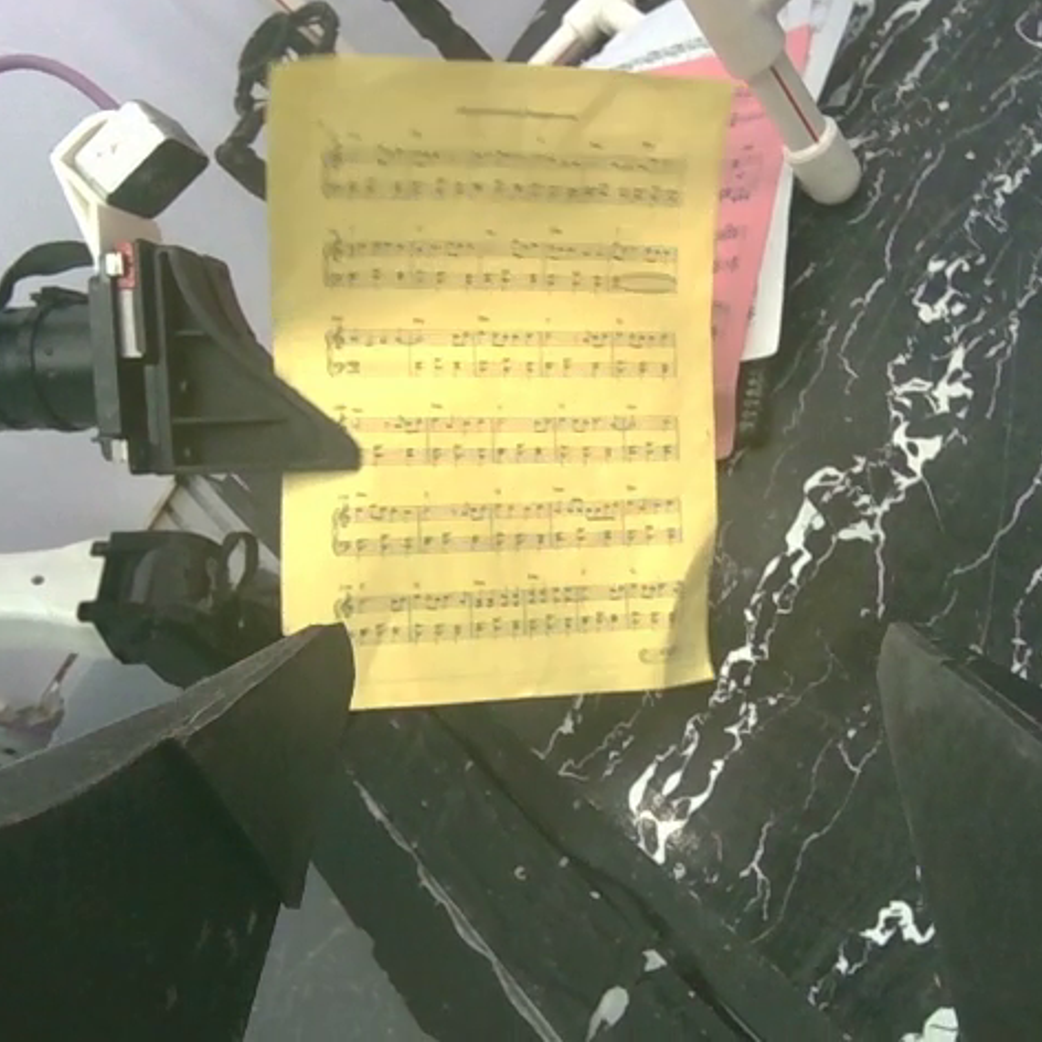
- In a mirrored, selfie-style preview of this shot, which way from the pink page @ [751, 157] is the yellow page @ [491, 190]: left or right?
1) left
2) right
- 2) right
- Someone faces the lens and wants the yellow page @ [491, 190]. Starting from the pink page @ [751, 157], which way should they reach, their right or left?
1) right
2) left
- 1) right
